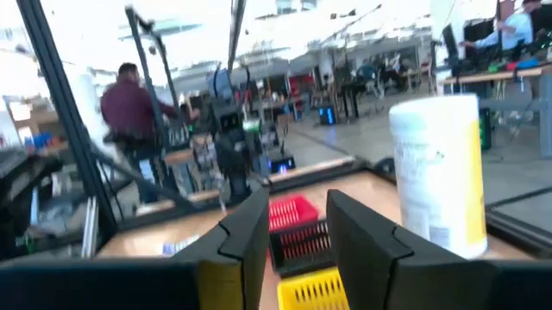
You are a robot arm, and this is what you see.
End effector frame, image vertical: up or down toward the yellow basket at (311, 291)?
(a) down (b) up
Answer: a
Identify whether the yellow basket is left or right of the gripper in the image.
(a) right (b) left
Answer: a
